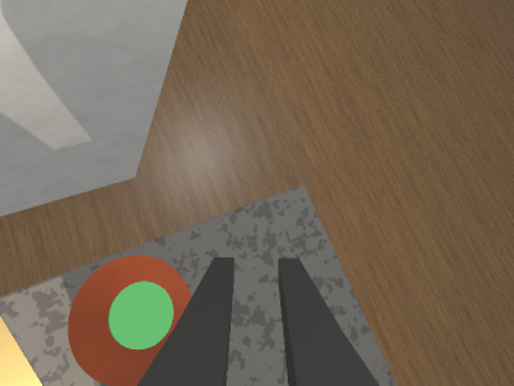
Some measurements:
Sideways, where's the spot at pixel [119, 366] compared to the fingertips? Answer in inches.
Left 3 inches.

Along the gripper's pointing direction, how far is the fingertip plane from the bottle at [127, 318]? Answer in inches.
Approximately 3 inches.

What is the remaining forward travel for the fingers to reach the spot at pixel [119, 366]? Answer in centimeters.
Approximately 8 centimeters.

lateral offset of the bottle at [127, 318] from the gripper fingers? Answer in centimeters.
Left 6 centimeters.

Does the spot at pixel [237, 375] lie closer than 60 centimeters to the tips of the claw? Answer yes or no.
Yes.

